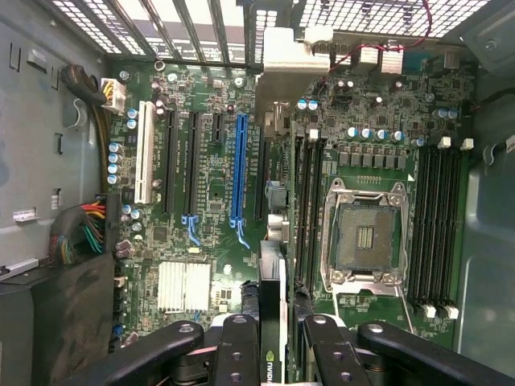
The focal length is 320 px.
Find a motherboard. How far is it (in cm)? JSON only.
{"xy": [197, 170], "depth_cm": 27.8}
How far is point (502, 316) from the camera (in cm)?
24.0
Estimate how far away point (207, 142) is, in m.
0.279
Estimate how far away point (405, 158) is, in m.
0.280
